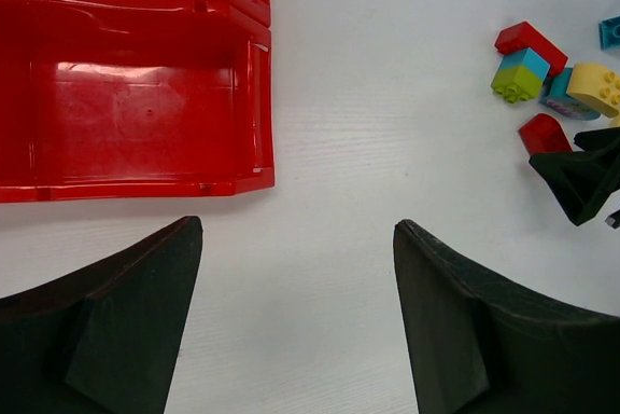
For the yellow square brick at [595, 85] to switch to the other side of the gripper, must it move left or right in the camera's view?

Left

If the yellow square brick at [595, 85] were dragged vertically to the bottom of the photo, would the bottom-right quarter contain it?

Yes

